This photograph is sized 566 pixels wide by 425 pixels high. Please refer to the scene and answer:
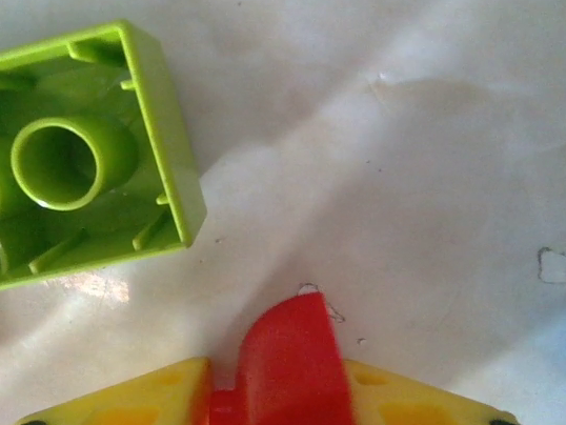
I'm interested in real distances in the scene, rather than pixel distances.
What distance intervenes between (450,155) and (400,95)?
0.015 metres

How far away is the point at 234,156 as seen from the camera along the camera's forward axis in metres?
0.079

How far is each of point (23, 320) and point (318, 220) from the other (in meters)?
0.067

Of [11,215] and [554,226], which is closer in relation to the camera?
[11,215]

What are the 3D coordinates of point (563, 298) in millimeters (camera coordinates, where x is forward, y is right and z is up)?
(91, 61, -19)

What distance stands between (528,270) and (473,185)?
23 millimetres

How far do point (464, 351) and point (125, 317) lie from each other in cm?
7.5

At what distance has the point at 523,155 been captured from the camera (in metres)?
0.082

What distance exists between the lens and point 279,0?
2.86 inches

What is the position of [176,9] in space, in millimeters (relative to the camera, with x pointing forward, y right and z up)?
(72, -19, 35)

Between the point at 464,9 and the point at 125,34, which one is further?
the point at 464,9

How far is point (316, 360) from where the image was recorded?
69 millimetres

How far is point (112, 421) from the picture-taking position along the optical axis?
0.068m

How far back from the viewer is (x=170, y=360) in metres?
0.090

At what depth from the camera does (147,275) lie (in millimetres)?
85

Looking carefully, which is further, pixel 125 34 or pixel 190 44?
pixel 190 44

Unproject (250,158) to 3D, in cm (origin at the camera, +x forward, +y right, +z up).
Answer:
(8.0, -0.6, 1.0)

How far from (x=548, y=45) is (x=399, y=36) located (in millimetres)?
28

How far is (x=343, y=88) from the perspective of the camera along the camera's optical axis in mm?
77

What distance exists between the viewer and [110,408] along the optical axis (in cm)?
6.8

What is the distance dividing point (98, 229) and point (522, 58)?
8.6 centimetres
